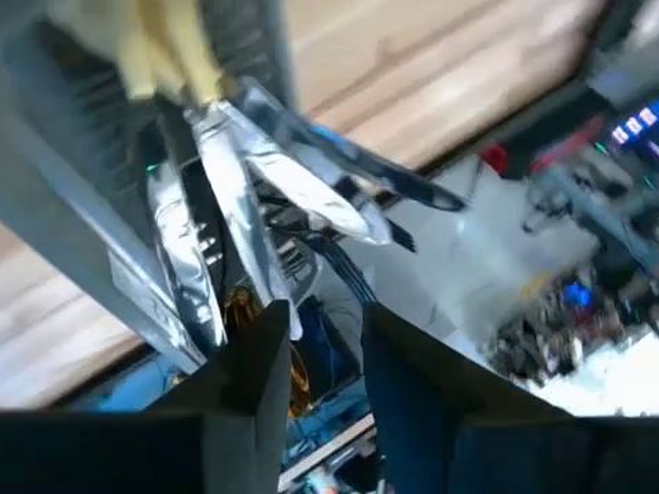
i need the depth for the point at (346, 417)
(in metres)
Close to 2.736 m.
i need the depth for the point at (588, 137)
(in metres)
Close to 2.063 m.
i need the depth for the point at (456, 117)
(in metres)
Close to 0.558 m.
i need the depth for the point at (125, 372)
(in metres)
Close to 0.534 m.
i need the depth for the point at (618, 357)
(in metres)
Close to 3.987 m.
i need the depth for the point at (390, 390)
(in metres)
Close to 0.085 m.
